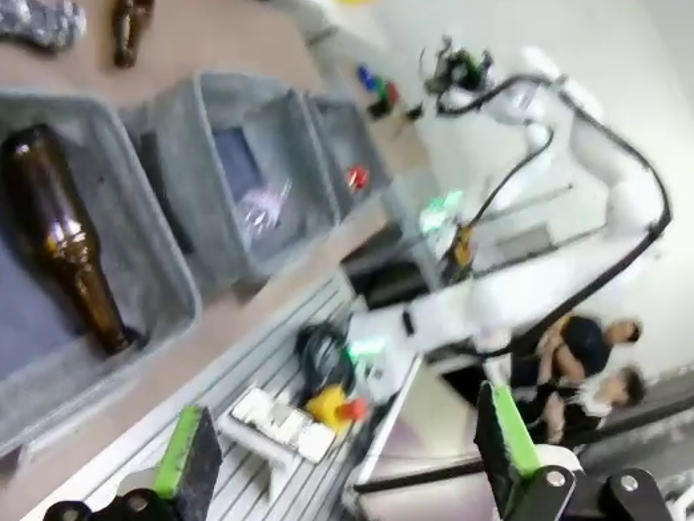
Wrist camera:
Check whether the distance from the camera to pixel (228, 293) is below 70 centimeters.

Yes.

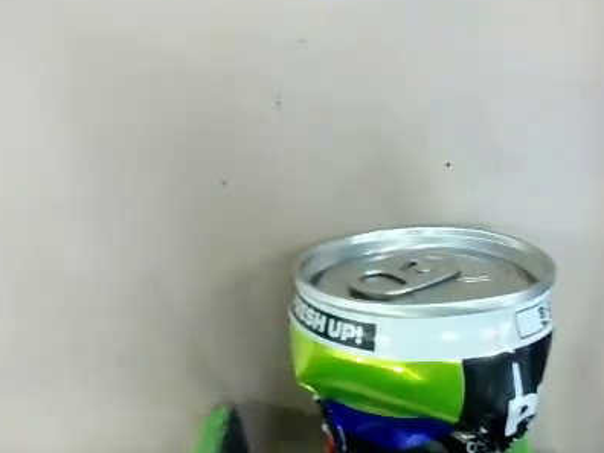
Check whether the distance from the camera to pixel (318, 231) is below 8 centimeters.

No.

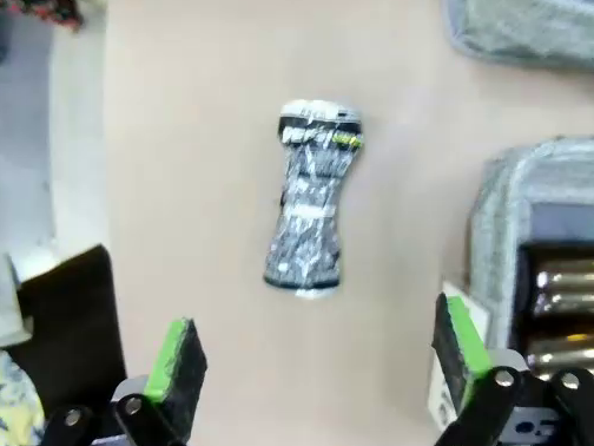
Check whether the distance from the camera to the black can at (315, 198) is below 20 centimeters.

No.

